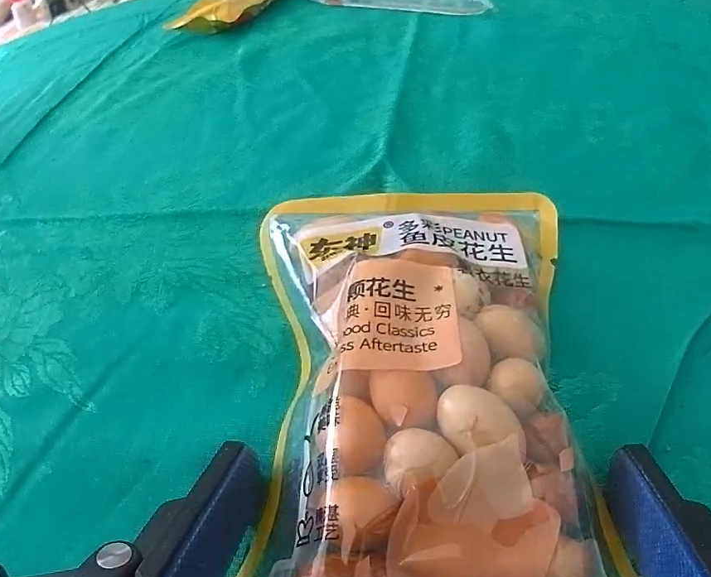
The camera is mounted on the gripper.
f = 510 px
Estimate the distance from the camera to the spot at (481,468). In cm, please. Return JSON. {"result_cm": 8.7}
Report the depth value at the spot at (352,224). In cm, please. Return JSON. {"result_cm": 13.2}
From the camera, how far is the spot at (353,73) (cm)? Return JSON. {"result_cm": 24.8}
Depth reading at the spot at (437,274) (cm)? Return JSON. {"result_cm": 11.3}
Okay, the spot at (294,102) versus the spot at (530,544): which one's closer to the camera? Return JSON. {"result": "spot at (530,544)"}
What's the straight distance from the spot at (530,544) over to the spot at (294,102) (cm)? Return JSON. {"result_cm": 21.5}
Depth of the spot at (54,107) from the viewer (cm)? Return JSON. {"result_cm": 29.3}
